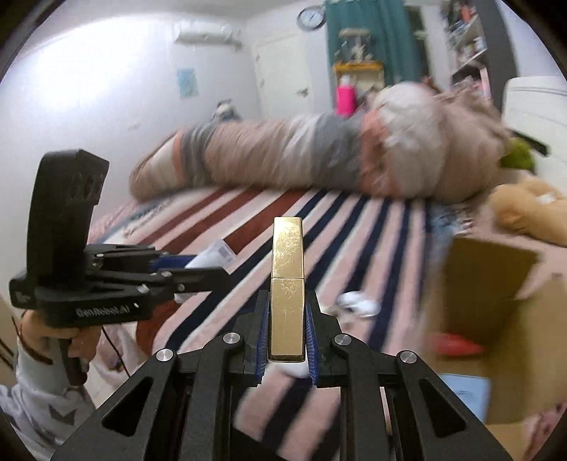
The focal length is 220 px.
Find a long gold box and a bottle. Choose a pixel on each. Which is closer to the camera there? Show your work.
Long gold box: pixel (287, 283), depth: about 12.2 cm
Bottle: pixel (215, 253), depth: about 18.0 cm
Compare the depths: 12.2 < 18.0
Answer: long gold box
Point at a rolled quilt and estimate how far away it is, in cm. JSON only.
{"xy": [301, 155], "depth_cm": 62.6}
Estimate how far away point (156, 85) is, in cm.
165.6
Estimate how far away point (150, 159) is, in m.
0.779
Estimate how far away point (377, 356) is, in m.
0.069
